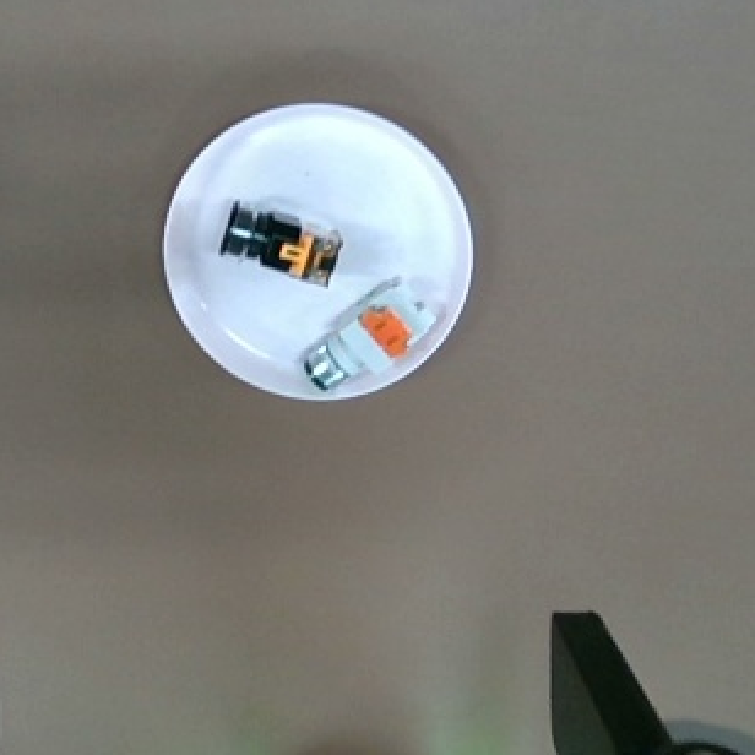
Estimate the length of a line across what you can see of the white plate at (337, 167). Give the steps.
Real size ≈ 18.5 cm
Edge pixels: (165, 251), (471, 251)
Apparent size = 471 - 165 = 306 px
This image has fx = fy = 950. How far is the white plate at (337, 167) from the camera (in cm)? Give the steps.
Distance = focal length × real size / apparent size = 950 × 18.5 / 306 = 57.4 cm
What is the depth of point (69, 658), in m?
0.70
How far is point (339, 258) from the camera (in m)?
0.58
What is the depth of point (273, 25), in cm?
54.1
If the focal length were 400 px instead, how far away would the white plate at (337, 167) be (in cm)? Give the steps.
Distance = focal length × real size / apparent size = 400 × 18.5 / 306 = 24.2 cm
